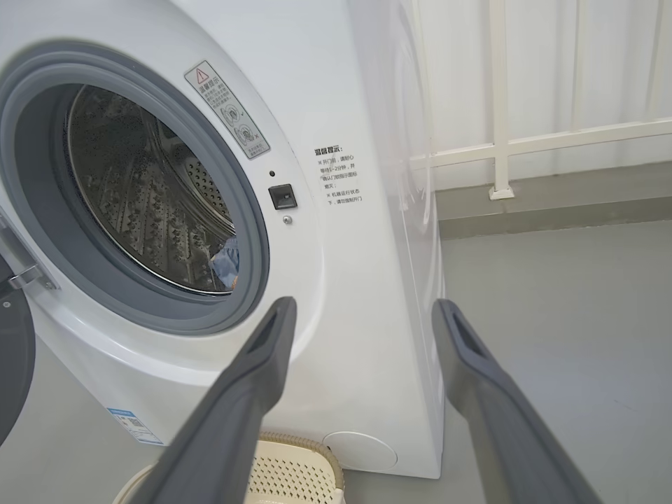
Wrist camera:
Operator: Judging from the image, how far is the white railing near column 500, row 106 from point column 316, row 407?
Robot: About 81.1 cm
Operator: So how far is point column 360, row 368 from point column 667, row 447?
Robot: About 43.9 cm
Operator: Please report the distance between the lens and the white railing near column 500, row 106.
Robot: About 82.7 cm
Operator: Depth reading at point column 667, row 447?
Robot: About 41.3 cm
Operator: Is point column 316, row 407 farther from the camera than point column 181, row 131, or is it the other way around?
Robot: Point column 316, row 407
